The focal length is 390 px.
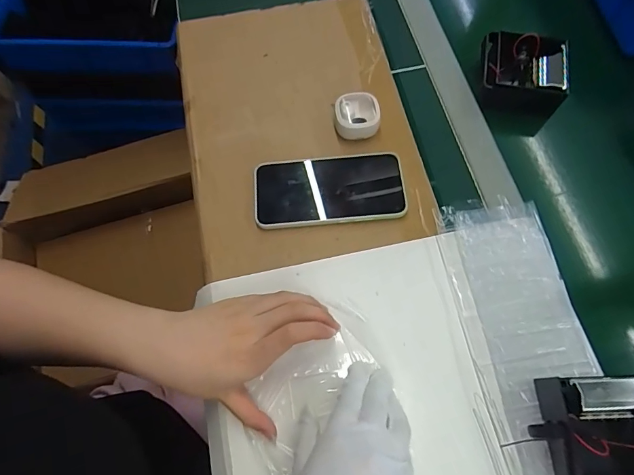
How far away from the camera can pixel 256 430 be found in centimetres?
33.3

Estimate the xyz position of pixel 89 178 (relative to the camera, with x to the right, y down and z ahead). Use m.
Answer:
(-0.539, -0.141, 0.932)

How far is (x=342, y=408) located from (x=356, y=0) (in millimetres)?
504

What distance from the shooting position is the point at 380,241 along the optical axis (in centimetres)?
40.0

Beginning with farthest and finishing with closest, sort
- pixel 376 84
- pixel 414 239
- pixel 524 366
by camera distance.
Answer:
1. pixel 376 84
2. pixel 414 239
3. pixel 524 366

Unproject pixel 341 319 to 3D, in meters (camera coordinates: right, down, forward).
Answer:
(0.023, 0.078, 0.369)

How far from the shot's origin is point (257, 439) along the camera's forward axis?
335 millimetres

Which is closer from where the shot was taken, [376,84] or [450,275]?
[450,275]

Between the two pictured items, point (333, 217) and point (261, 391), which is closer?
point (261, 391)

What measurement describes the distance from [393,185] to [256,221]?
0.148 m

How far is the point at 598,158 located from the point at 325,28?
59.5 cm

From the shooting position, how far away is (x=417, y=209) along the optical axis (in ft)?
1.356

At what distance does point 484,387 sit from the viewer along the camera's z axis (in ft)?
1.141

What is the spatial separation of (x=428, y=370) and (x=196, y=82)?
1.392 feet

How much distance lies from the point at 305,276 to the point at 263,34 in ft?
1.055

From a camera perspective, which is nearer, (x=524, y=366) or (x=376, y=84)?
(x=524, y=366)

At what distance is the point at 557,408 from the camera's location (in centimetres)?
31.2

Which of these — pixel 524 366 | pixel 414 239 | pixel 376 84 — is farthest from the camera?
pixel 376 84

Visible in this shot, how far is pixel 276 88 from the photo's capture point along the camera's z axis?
483mm

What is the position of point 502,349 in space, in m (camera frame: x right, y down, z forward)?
(0.166, 0.100, 0.352)

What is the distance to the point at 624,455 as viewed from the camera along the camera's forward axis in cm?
30.0

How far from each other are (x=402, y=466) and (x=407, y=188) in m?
0.259

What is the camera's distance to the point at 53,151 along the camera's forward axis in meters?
1.484
